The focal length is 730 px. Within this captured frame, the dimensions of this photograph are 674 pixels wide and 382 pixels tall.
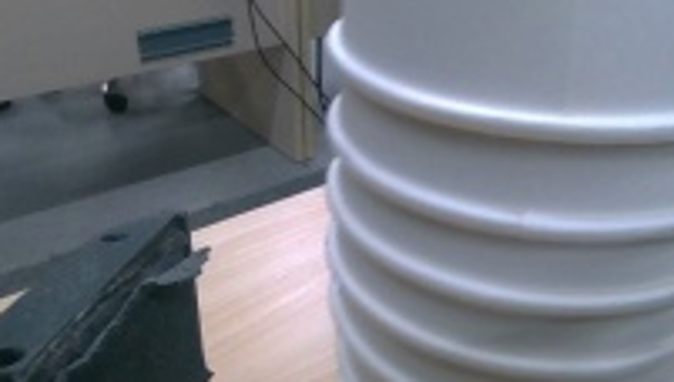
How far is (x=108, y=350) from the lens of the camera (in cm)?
7.7

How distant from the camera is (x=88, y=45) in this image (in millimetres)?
1501

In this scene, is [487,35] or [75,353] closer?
[75,353]

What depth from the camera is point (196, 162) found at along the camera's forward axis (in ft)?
6.316

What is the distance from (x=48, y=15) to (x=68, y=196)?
49.6 centimetres

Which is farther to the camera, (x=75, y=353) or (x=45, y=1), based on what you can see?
(x=45, y=1)

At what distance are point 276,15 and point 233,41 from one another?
12.1 cm

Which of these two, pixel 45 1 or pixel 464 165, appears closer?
pixel 464 165

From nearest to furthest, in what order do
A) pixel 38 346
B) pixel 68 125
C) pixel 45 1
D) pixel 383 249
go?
1. pixel 38 346
2. pixel 383 249
3. pixel 45 1
4. pixel 68 125

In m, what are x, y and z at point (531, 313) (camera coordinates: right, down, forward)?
(0.032, 0.020, 0.117)

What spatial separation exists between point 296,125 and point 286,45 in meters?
0.213

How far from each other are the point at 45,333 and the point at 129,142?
2010 millimetres

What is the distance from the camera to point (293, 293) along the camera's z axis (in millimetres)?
482

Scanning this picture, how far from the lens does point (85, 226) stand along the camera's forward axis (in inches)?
66.17

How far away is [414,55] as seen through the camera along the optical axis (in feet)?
0.374

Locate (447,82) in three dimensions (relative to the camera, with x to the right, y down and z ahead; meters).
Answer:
(0.017, -0.017, 0.111)

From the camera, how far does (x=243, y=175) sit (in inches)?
73.08

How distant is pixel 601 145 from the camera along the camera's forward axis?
0.106m

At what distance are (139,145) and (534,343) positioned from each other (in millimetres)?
1961

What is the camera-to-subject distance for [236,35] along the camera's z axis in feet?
5.463

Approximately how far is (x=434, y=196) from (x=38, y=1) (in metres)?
1.452

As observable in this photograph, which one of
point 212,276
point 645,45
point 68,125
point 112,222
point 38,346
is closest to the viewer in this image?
point 38,346

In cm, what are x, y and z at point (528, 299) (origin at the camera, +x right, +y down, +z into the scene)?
(3.1, 1.8, 11.6)
